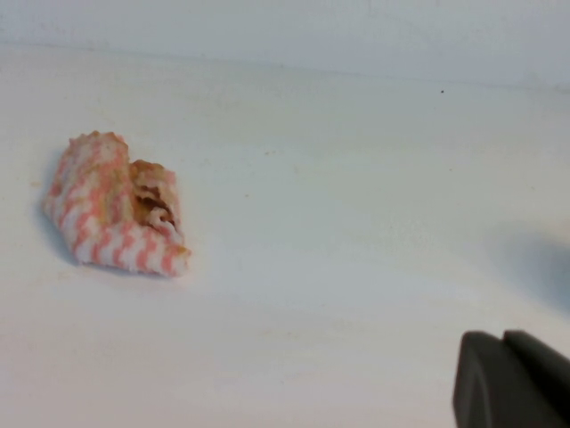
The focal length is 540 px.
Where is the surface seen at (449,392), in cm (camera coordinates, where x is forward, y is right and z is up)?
(29.6, 9.4, -9.4)

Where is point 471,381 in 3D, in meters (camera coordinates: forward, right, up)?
(0.104, 0.037, -0.031)

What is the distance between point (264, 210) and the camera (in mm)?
392

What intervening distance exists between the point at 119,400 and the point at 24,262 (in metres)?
0.11

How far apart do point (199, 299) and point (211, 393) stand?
2.47 inches

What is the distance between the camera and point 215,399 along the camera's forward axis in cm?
27.5

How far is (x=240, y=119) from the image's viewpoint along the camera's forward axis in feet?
1.59

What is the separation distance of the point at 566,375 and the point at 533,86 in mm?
602

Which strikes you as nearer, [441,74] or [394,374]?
[394,374]

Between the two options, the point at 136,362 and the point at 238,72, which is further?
the point at 238,72

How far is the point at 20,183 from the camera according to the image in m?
0.38

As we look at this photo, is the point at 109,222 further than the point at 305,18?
No

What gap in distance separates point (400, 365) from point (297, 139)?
23.1 cm

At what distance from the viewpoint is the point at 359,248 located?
1.228 feet

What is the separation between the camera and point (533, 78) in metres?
0.61

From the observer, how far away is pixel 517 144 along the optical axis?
512 millimetres

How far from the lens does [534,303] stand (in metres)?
0.36

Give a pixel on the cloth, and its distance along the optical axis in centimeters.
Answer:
[115, 218], 33.6 centimeters
